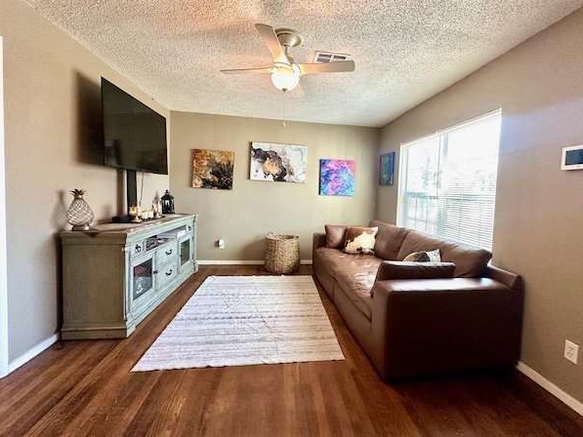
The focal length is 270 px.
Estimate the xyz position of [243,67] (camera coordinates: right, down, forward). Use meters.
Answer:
(-0.48, -1.52, 2.71)

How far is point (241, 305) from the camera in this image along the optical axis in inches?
113

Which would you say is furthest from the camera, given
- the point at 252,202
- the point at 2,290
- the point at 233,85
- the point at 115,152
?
the point at 252,202

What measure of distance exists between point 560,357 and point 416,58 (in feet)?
8.05

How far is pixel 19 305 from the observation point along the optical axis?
1823 millimetres

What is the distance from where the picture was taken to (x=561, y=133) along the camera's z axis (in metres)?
1.76

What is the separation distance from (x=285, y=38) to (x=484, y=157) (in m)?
2.05

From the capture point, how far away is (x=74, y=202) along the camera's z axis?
2.15m

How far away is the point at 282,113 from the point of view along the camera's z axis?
4.16 meters

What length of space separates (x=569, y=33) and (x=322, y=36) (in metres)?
1.60

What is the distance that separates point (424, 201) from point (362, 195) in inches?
53.5

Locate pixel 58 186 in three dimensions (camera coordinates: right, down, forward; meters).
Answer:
(-1.84, -0.25, 2.13)

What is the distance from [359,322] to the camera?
217 cm

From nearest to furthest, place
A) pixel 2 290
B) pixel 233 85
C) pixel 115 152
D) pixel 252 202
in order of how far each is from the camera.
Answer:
pixel 2 290 → pixel 115 152 → pixel 233 85 → pixel 252 202

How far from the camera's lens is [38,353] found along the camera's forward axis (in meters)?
1.97

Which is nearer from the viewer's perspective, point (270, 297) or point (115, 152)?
point (115, 152)

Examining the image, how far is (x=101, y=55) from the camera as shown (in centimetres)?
253

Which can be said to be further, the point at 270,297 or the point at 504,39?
the point at 270,297

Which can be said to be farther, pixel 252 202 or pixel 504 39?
pixel 252 202

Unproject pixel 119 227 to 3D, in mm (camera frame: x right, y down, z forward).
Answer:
(-1518, 81, 2387)

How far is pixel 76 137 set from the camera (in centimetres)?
231

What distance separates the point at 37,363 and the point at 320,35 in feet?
10.3

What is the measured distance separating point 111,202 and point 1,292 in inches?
50.8
